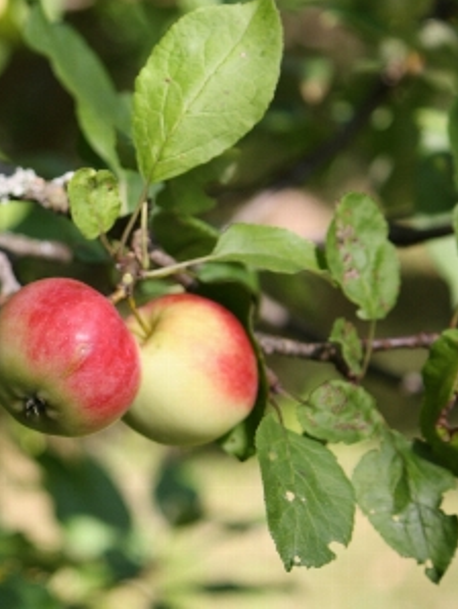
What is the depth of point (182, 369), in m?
0.94
